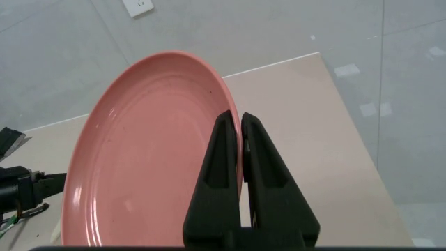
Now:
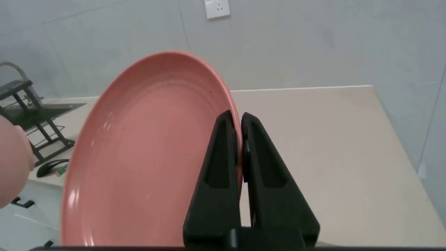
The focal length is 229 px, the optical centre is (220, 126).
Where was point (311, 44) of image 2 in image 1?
[249, 22]
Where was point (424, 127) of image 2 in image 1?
[377, 81]
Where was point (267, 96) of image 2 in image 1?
hidden
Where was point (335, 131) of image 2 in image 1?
[287, 114]
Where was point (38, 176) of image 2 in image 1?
out of view
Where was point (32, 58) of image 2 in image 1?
out of view
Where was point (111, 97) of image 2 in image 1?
moved
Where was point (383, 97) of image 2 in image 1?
[333, 61]
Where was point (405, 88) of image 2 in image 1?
[352, 47]
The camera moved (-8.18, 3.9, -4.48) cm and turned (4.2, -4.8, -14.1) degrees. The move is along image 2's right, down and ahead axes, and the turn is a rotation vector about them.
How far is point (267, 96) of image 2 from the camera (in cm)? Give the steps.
Match in image 1: hidden, so can't triangulate
Depth ≈ 76.4 cm
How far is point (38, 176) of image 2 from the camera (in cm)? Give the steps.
Match in image 1: out of view, so can't triangulate
Depth ≈ 56.6 cm
